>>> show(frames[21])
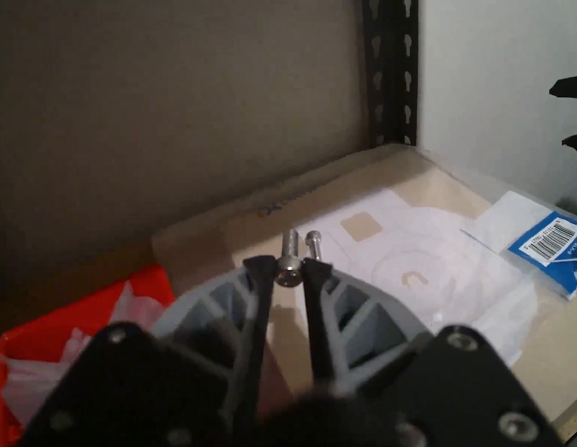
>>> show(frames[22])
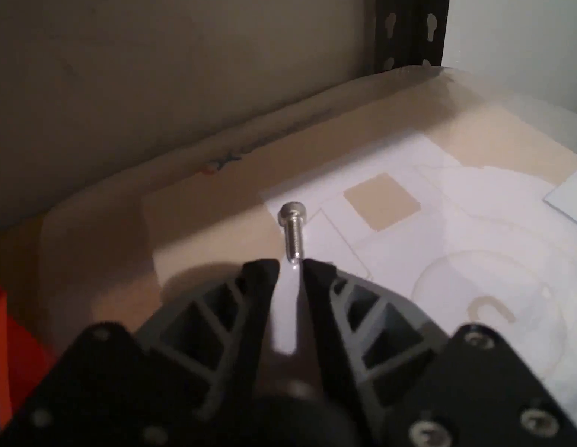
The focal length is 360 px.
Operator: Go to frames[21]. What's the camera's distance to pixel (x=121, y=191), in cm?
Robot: 32.7
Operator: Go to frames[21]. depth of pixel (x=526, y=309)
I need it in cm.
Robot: 18.4
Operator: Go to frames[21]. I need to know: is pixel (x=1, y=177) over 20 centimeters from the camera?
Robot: Yes
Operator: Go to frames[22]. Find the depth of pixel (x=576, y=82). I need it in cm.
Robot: 47.5
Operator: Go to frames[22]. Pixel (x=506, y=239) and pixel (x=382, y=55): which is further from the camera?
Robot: pixel (x=382, y=55)
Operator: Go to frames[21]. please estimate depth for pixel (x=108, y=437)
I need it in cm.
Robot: 5.7
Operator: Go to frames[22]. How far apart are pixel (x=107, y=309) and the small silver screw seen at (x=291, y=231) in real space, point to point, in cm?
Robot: 7.2
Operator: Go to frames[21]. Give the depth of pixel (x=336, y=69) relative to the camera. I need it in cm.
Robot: 34.5
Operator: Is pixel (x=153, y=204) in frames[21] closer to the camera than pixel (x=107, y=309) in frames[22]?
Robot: No
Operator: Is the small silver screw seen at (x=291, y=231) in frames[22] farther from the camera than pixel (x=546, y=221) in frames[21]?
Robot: No
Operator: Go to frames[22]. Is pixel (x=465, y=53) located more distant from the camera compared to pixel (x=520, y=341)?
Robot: Yes
